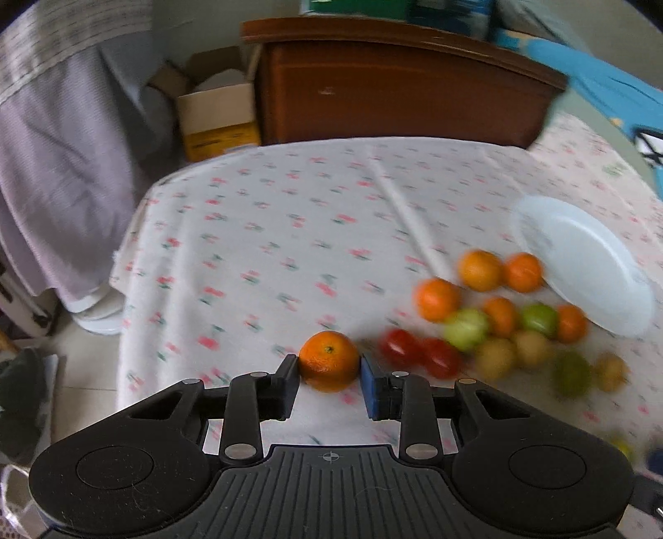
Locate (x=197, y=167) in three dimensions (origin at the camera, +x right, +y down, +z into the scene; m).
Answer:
(-0.160, -0.143, 0.325)

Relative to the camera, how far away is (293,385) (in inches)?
4.74

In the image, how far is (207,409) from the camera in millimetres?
88

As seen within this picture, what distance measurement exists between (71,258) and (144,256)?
0.976 ft

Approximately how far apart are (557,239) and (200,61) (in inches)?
30.89

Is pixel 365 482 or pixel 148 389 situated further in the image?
pixel 148 389

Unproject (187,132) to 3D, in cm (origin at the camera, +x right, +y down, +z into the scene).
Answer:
(-24.1, -25.6, 42.6)

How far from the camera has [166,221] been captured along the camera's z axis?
0.865 feet

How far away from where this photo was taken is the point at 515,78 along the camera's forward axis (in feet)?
1.051

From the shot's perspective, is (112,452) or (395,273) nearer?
(112,452)

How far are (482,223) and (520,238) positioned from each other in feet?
0.151

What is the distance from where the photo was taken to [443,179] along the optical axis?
1.080ft

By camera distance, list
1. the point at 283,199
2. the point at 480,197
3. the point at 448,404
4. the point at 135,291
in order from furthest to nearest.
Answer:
the point at 480,197
the point at 283,199
the point at 135,291
the point at 448,404

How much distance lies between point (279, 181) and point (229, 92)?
0.239 m

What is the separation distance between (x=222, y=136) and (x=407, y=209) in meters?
0.364

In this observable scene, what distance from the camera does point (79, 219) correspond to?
0.363 metres

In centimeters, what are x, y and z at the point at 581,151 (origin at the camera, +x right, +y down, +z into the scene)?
(39.1, -21.2, 33.2)

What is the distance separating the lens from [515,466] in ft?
0.162

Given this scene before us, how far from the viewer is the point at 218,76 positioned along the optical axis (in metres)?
0.512

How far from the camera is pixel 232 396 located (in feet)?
0.277

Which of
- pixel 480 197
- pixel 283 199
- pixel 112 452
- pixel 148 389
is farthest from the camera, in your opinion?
pixel 480 197

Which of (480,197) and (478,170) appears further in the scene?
(478,170)

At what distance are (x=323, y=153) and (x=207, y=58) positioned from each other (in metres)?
0.511
